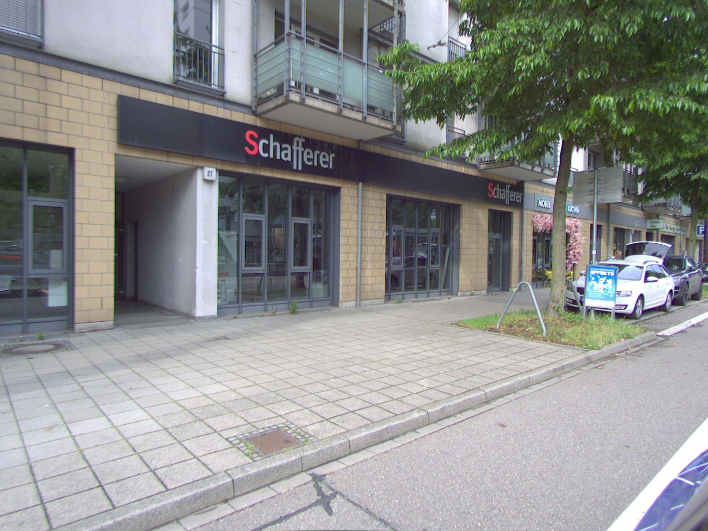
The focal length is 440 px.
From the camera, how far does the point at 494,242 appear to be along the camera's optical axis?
18.5 meters

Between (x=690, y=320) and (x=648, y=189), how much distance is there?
14316 mm

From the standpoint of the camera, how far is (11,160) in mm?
8169

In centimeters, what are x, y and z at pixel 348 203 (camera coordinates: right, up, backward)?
(-15, 152, -1119)

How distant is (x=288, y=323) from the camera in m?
8.53

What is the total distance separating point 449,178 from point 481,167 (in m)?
2.05

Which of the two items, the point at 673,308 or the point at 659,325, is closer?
the point at 659,325

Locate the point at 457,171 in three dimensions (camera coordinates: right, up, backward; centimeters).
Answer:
(328, 288, -1408)

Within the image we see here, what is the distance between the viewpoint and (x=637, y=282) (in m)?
11.8

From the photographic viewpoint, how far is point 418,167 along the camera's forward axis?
12.8m

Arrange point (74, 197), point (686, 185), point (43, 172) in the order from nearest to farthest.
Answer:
point (74, 197)
point (43, 172)
point (686, 185)

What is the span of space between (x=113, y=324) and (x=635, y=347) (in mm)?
9371

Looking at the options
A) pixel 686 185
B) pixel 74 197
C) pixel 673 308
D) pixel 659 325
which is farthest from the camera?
pixel 686 185

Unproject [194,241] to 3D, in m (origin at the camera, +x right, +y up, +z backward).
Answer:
(-3.20, 0.47, -8.68)

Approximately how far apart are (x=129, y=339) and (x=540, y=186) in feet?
54.5

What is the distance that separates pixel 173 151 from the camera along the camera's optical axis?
814 centimetres

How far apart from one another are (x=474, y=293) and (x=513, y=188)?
434 cm

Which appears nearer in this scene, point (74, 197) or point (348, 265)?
point (74, 197)

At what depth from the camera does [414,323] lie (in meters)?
8.94

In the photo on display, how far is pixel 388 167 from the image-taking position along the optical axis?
39.2ft

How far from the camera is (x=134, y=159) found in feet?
26.4

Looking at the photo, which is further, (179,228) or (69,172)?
(179,228)

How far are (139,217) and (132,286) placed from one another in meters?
2.20
